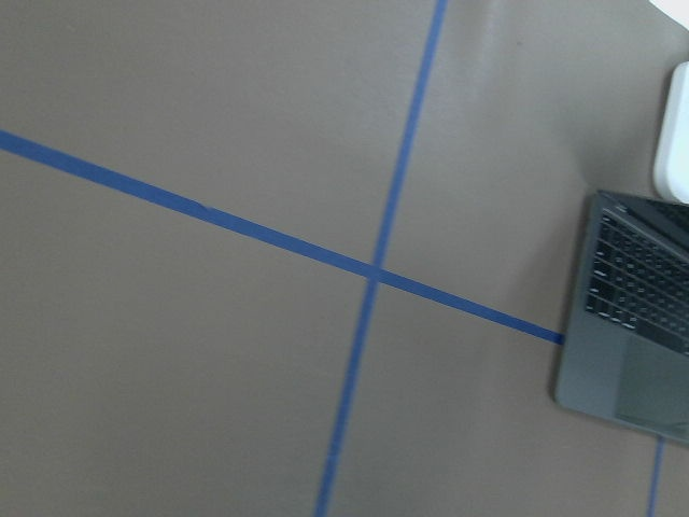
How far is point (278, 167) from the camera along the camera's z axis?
341mm

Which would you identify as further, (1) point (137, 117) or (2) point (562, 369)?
(2) point (562, 369)

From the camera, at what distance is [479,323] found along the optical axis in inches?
16.68

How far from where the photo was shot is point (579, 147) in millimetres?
491

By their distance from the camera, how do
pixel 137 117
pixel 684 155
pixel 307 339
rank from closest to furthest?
pixel 137 117
pixel 307 339
pixel 684 155

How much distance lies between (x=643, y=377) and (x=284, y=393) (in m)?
0.398

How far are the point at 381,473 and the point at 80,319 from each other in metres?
0.237

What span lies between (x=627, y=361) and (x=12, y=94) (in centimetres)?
56.1

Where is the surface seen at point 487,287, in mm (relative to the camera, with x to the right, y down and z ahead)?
(122, 23, 429)

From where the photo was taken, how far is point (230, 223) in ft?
1.061

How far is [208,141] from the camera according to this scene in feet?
1.047

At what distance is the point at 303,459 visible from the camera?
1.135 feet

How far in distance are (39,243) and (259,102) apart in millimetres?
160

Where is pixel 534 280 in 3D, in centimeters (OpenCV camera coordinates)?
(17.4, 1.8, 45.7)

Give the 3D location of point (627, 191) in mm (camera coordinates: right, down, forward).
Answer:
(298, -73, 526)

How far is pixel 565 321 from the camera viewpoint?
474 millimetres

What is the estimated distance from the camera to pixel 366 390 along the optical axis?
370 mm

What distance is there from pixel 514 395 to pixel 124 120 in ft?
1.229

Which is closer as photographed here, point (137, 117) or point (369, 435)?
point (137, 117)

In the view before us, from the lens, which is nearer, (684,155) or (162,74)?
(162,74)

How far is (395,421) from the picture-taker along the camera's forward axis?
0.382m

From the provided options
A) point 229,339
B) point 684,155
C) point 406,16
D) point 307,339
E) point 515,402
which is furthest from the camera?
point 684,155

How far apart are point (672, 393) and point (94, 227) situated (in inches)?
23.24
